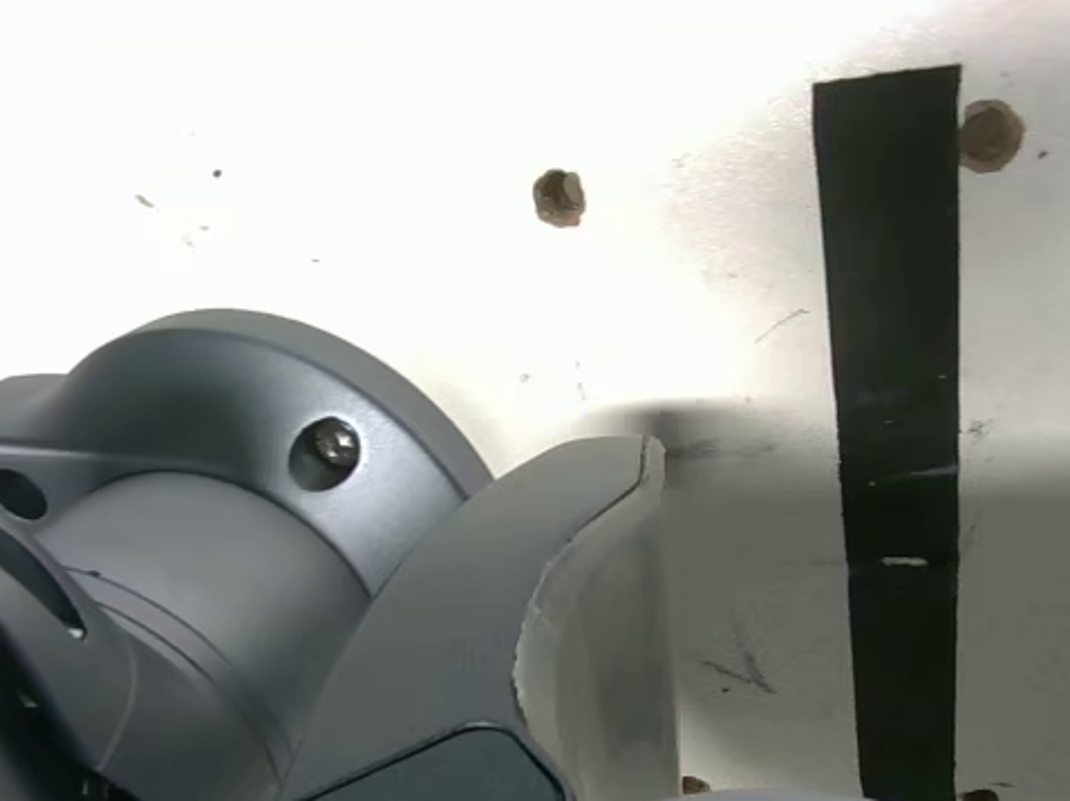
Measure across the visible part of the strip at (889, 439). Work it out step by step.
Real size ≈ 2.0 cm
Endpoints: (838, 439), (959, 439)
Apparent size = 959 - 838 = 121 px
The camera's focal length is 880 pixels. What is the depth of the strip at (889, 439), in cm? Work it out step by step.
Distance from the camera = focal length × real size / apparent size = 880 × 2.0 / 121 = 14.5 cm
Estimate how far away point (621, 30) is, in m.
0.123
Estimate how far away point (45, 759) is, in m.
0.106
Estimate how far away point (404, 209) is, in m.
0.144
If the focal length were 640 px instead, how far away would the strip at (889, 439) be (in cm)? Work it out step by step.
Distance from the camera = focal length × real size / apparent size = 640 × 2.0 / 121 = 10.6 cm
